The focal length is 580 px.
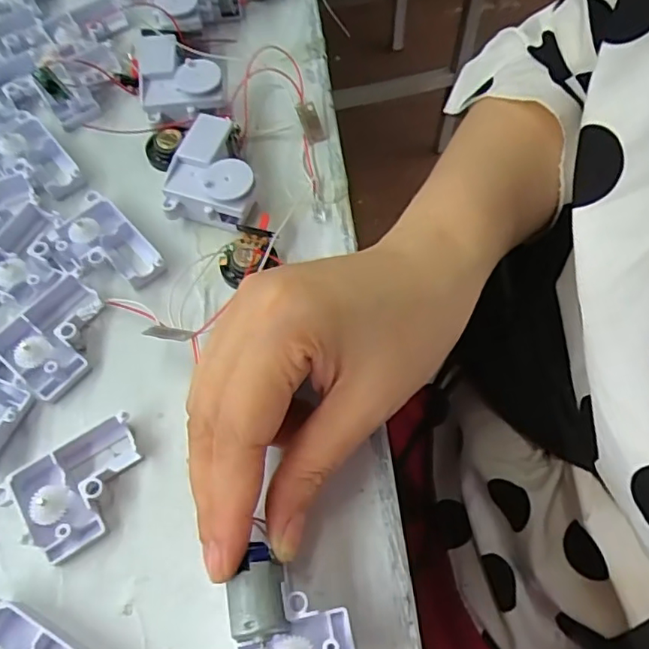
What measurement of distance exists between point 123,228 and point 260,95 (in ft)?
0.339

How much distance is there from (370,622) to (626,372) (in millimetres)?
134

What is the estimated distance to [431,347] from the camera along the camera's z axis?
0.202 meters

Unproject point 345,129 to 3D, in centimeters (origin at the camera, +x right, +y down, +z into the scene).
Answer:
(3.9, -35.4, 105.6)

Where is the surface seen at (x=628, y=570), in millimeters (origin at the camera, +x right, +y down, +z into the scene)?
(154, 125, 295)

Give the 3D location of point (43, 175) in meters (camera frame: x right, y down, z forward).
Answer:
(-0.140, -0.074, 0.289)

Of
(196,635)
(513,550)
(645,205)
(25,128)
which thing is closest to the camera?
(196,635)

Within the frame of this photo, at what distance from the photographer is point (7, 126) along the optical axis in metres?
0.297

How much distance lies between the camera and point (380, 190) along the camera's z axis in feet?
3.855

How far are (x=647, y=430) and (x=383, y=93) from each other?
88.7 centimetres

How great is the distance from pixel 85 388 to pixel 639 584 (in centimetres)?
28.2

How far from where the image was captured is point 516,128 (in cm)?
28.9

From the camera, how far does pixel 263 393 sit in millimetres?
173

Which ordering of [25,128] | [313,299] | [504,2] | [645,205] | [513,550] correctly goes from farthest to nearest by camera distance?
[504,2] > [513,550] > [25,128] > [645,205] > [313,299]

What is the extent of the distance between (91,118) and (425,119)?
88.7cm

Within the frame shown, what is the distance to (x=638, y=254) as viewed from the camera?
0.225m

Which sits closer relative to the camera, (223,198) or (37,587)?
(37,587)

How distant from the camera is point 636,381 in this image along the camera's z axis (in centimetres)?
22.4

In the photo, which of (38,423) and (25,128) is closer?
(38,423)

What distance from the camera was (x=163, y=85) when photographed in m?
0.286

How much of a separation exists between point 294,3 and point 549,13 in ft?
0.479

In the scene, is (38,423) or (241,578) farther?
(38,423)

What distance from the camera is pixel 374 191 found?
3.880ft
